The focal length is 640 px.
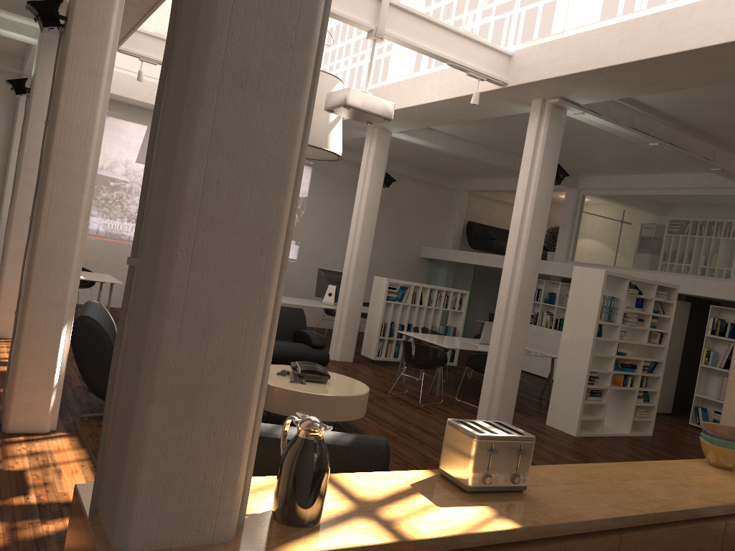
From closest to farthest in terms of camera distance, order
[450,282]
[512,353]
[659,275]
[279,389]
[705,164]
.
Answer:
1. [279,389]
2. [512,353]
3. [705,164]
4. [659,275]
5. [450,282]

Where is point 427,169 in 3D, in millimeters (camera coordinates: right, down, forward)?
(1868, -3301, 19844)

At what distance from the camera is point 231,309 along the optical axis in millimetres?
2100

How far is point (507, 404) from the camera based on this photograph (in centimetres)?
954

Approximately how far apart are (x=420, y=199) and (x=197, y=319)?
18.7 m

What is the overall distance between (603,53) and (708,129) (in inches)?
161

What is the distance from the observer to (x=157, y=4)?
26.7 feet

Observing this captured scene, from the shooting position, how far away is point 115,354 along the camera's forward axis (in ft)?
7.25

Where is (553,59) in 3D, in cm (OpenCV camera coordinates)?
(245, -284, 836)

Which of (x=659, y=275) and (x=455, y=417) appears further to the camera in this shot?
(x=659, y=275)

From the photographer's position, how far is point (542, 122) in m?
9.40

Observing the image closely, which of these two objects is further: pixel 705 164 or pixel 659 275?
pixel 659 275

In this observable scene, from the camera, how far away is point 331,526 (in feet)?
8.04

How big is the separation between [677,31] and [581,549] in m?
6.00

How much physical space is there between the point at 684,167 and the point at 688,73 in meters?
6.93

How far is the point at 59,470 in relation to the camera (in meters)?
5.43

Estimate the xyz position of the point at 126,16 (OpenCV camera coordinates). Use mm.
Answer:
(-3359, -3609, 8879)

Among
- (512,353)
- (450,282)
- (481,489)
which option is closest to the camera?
(481,489)

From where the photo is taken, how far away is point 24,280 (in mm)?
6167

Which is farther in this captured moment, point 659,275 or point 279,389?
point 659,275

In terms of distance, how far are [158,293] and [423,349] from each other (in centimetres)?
874

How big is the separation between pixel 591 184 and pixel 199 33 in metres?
15.8

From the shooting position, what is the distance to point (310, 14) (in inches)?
83.9
